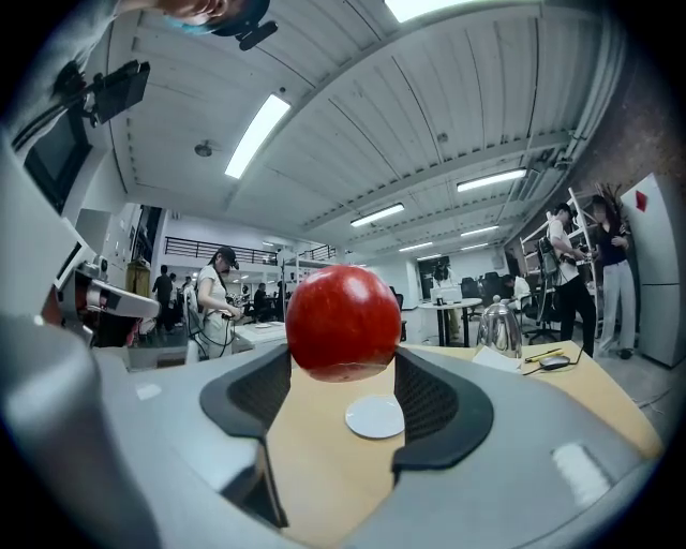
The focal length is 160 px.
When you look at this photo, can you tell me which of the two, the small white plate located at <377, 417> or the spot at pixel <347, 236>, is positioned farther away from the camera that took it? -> The spot at pixel <347, 236>.
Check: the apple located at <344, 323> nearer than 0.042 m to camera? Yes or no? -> No.
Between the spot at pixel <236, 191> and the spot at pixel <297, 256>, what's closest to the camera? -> The spot at pixel <236, 191>.
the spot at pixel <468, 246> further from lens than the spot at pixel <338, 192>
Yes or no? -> Yes.
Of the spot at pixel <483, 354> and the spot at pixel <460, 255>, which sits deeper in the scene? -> The spot at pixel <460, 255>.
